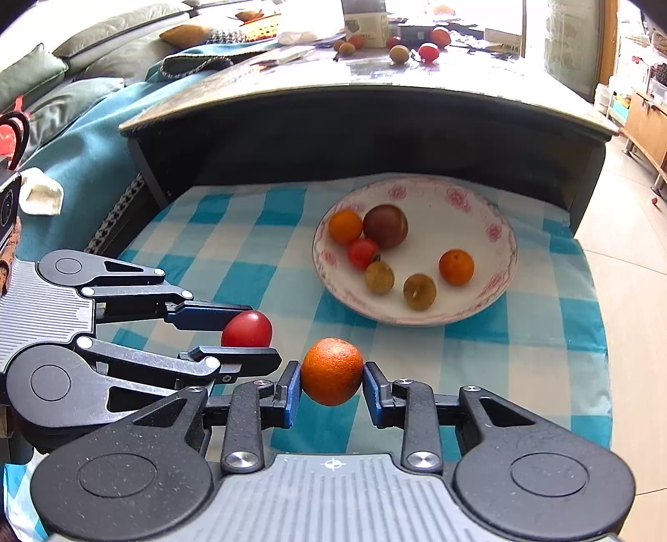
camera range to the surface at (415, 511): 1.6 inches
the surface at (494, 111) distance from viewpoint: 8.6 inches
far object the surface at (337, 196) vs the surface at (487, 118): The surface at (337, 196)
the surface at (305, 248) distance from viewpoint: 12.6 inches
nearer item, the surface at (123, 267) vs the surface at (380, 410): The surface at (380, 410)
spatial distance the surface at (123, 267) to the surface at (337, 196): 9.7 inches
